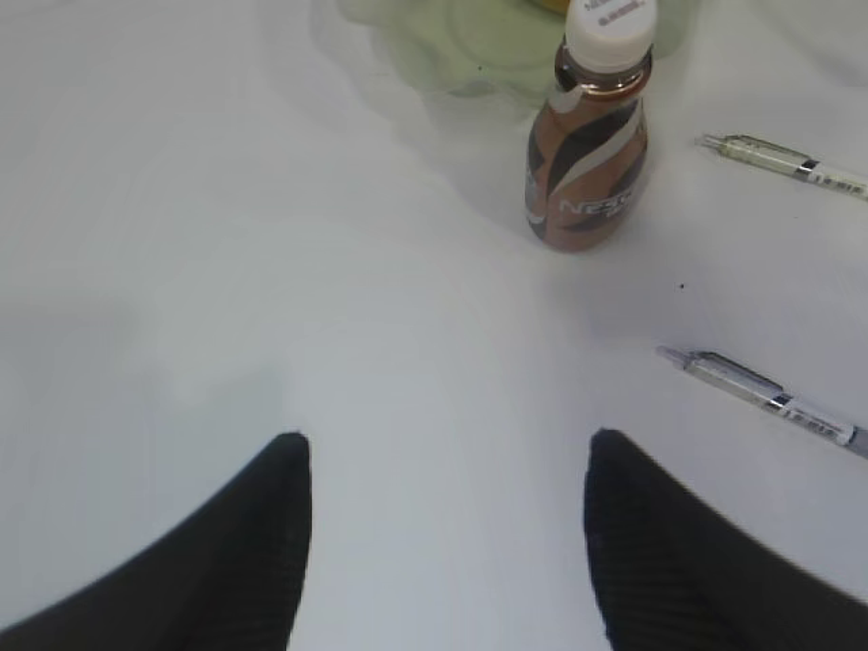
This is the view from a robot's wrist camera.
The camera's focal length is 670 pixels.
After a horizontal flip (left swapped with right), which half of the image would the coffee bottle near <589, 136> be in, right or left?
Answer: Left.
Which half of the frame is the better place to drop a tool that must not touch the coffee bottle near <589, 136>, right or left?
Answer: Left.
